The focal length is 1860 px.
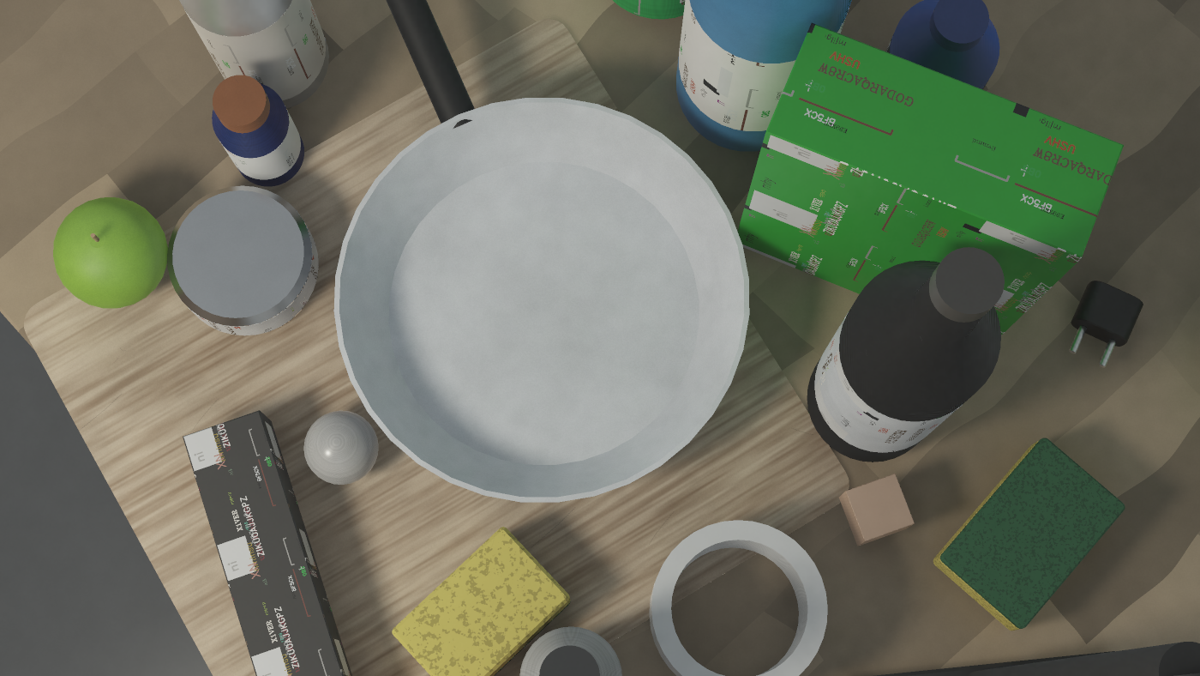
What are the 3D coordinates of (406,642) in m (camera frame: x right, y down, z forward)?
(-0.108, 0.171, 1.041)

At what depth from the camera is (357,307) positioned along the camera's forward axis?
42.71 inches

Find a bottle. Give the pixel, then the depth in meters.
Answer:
[256,131], 1.053 meters

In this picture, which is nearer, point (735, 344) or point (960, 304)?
point (960, 304)

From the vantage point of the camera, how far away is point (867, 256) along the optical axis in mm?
1039

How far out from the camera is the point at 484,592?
1.047 meters

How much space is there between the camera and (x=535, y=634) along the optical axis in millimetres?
1058

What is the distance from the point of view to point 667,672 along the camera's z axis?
107.4cm

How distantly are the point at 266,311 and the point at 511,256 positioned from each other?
150 millimetres

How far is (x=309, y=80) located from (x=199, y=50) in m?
0.080

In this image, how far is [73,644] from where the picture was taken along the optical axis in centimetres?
187.0

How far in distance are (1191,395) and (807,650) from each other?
0.939 feet

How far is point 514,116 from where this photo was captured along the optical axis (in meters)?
1.102

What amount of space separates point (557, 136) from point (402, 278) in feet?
0.413

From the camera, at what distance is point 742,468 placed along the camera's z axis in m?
1.097

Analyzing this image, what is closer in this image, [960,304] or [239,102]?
[960,304]

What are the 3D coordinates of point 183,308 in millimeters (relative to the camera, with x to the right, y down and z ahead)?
(-250, -18, 1116)

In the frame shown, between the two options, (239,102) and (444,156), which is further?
(444,156)
